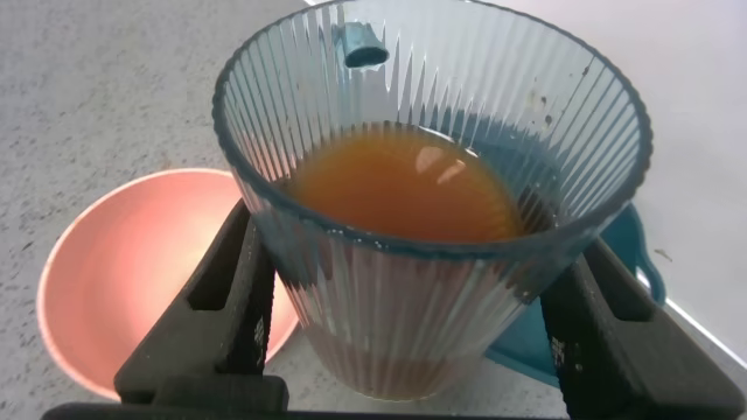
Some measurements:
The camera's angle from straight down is 34°.
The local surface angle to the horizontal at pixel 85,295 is 66°.
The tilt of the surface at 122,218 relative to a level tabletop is 71°.
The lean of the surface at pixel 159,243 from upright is 49°.
